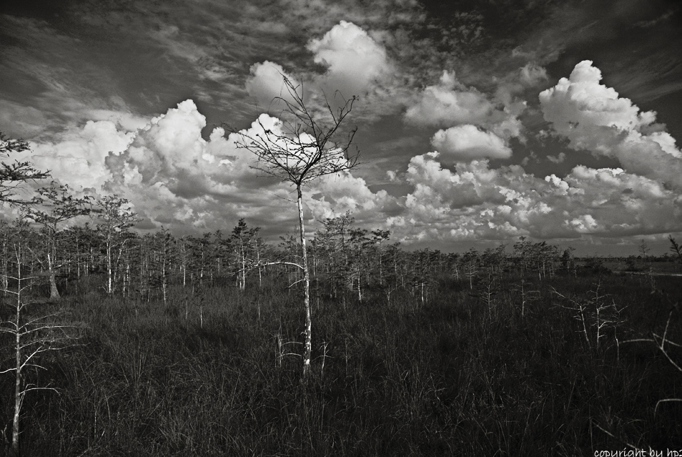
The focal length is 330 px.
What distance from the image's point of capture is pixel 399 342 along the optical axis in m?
6.21

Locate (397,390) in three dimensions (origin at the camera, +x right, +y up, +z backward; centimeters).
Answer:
(75, -214, -426)

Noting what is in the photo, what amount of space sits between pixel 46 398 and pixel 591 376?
7.89m

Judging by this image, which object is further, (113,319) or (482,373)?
(113,319)

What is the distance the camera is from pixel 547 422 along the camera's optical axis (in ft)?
12.2

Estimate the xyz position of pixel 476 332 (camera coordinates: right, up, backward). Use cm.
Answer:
(283, -218, -677)

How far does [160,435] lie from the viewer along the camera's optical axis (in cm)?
354

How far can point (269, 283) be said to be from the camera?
1040 inches

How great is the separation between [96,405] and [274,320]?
17.1 ft

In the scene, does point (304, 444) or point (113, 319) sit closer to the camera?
point (304, 444)

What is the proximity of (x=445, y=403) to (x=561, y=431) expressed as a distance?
4.23 feet

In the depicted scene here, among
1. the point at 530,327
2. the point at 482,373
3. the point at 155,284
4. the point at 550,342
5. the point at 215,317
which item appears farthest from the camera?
the point at 155,284

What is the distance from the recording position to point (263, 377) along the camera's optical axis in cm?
488

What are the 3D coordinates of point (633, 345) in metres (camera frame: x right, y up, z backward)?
(5.37, -2.15, -5.94)

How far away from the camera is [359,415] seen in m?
3.98

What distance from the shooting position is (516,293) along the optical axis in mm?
15694

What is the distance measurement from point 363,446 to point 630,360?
16.0ft

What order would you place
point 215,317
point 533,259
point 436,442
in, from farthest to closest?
point 533,259
point 215,317
point 436,442

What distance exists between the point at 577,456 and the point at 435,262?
45.3 metres

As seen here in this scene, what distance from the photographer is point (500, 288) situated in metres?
15.6

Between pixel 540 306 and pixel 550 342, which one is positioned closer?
pixel 550 342

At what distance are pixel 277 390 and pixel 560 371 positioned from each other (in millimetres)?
4174

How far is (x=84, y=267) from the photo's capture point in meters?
39.9
